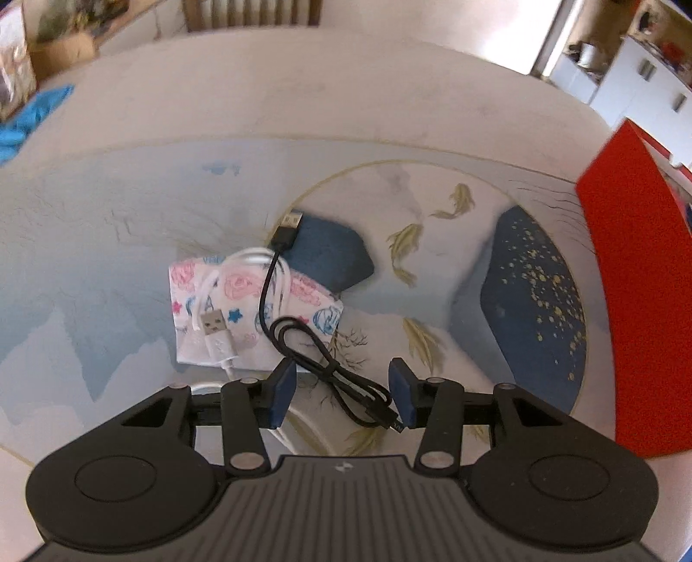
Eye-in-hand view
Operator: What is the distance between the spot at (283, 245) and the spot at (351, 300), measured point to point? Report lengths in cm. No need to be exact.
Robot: Estimated: 6 cm.
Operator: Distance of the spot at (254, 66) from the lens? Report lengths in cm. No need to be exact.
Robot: I'd say 32 cm.
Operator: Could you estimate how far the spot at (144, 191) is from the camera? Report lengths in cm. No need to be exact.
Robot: Its depth is about 22 cm.
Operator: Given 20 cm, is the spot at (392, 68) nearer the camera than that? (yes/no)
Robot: No.
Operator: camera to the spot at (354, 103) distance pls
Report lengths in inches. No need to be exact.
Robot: I'd say 11 in.
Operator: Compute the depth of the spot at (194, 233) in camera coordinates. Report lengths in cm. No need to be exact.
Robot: I'd say 21 cm.
